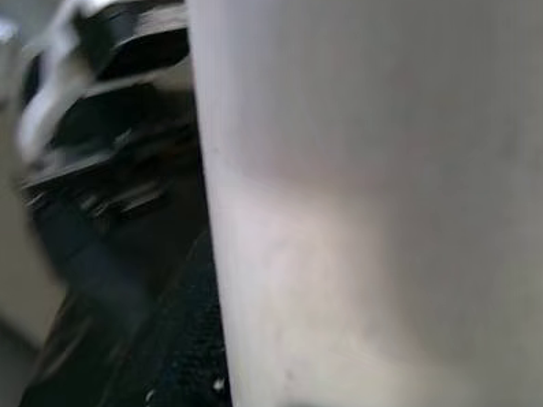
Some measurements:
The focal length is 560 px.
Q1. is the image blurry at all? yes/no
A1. Yes, it's blurry.

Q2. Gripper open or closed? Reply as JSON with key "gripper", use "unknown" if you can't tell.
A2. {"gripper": "unknown"}

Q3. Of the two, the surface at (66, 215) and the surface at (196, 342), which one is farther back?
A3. the surface at (66, 215)

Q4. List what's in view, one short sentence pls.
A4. There's a large smooth pale surface, a blurry jumble of black and white parts, and some dark textured material.

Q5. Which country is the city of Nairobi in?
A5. Nairobi is in Kenya.

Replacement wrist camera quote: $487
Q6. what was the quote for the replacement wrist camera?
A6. The replacement wrist camera was quoted at $487.

